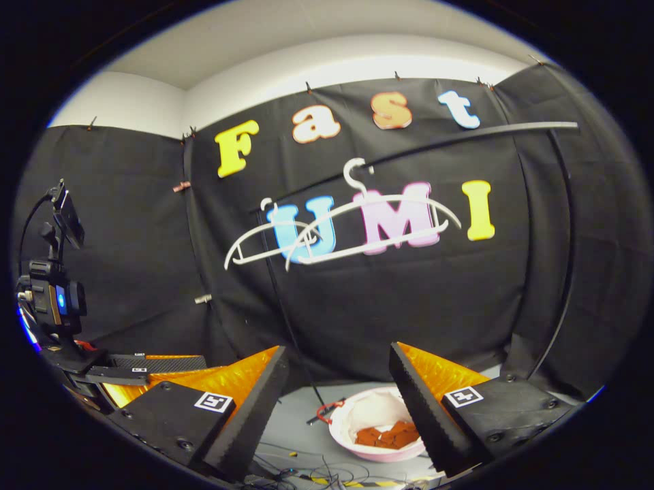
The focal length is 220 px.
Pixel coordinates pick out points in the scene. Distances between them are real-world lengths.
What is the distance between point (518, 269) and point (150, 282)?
191.0 centimetres

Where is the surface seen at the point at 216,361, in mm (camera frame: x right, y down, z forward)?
(-678, 797, 1013)

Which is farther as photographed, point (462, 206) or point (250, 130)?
point (250, 130)

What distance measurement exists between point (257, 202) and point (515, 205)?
1.31m

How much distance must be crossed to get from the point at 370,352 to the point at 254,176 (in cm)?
118.6

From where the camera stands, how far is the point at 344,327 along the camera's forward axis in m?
1.00

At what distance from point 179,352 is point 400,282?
1.30m

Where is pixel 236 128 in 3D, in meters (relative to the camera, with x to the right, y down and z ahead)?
(-0.514, -0.751, 0.982)

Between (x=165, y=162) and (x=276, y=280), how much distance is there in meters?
1.02

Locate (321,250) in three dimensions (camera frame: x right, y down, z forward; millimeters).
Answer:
(-26, 30, 977)

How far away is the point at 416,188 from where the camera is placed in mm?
873

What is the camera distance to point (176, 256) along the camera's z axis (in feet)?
3.14

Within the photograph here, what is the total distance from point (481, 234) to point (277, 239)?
96.7 centimetres

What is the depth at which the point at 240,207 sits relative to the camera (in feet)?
3.38

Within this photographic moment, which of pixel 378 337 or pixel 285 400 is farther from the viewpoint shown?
pixel 285 400

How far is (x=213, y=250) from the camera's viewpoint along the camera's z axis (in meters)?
1.07

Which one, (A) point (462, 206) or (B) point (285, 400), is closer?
(A) point (462, 206)

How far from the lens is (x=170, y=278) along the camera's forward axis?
0.92m

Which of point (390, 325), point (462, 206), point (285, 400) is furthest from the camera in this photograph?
point (285, 400)

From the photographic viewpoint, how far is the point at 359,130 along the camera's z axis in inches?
35.34

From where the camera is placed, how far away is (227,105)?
1.16 meters

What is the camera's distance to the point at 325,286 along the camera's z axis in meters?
0.99

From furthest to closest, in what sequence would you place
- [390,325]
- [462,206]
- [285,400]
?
[285,400] > [390,325] > [462,206]
